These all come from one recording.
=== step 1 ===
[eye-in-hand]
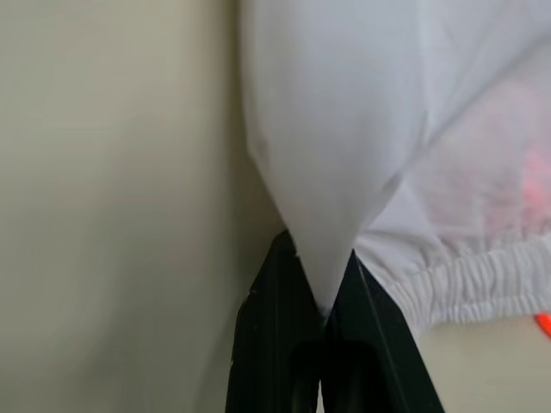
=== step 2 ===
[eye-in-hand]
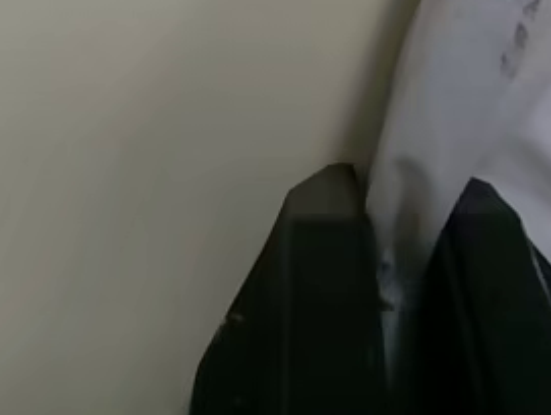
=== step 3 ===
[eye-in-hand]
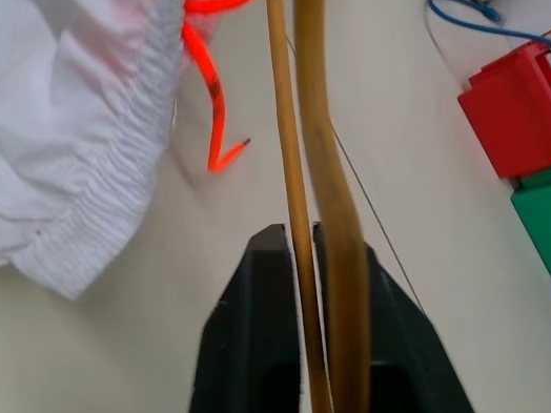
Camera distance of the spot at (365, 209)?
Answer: Maybe 11.6 in.
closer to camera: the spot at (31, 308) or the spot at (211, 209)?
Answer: The spot at (31, 308) is closest.
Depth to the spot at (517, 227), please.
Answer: Roughly 17.1 in from the viewpoint.
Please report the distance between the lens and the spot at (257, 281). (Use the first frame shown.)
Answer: I'd estimate 2.6 in.
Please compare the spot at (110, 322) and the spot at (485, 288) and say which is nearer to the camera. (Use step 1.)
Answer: The spot at (110, 322), I think.
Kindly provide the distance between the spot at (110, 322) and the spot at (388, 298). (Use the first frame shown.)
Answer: That's roughly 2.4 in.
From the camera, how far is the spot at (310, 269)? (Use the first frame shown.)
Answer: I'd say 2.7 in.
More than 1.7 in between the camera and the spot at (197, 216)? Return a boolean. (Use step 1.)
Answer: True
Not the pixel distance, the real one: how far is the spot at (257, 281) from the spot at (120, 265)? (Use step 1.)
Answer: Close to 1.3 in.
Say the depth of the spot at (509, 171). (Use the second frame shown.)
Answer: 3.5 in from the camera.
